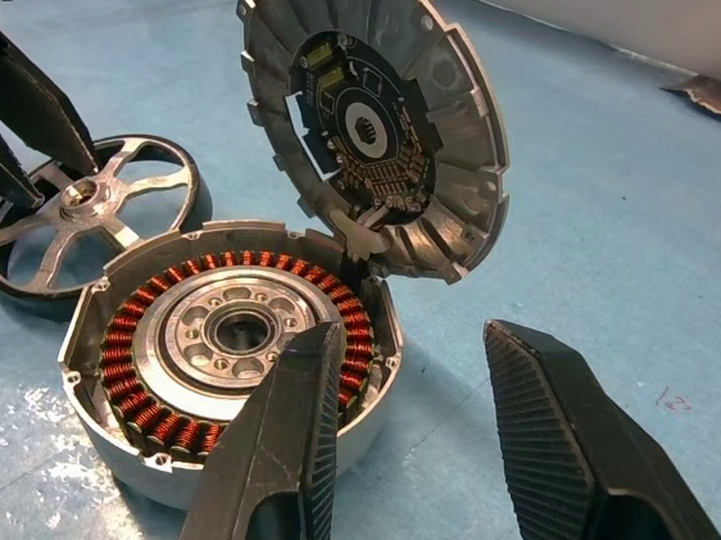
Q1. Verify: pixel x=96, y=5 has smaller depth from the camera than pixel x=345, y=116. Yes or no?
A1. no

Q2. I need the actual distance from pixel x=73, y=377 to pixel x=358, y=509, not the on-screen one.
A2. 3.4 inches

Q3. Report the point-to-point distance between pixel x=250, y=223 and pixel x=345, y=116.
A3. 2.3 inches

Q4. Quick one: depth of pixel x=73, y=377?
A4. 5.0 inches

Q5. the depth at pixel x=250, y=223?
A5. 7.1 inches

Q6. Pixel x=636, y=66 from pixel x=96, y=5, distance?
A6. 19.0 inches

